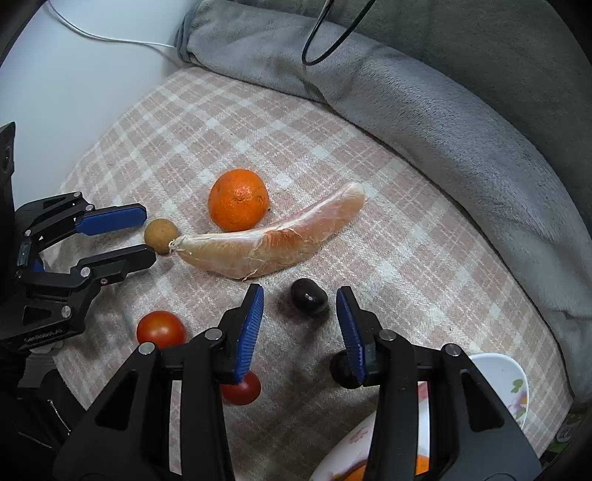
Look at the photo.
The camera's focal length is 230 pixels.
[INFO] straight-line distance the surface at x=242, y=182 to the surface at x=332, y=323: 100 mm.
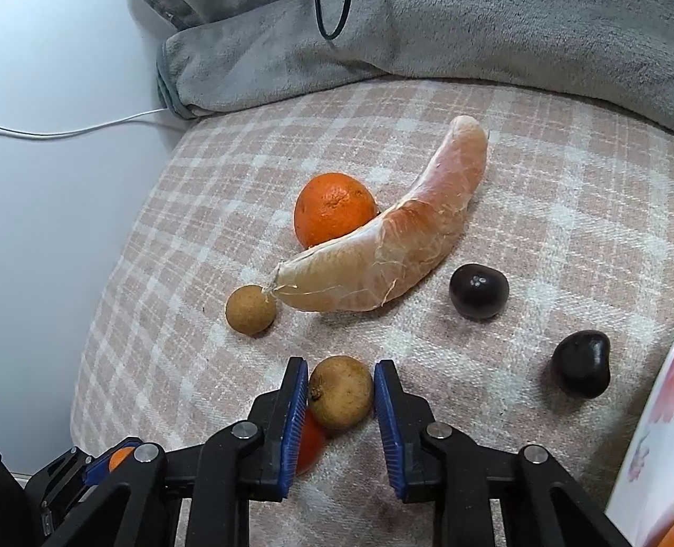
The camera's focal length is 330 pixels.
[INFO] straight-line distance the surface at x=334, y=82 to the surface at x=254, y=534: 291 mm.
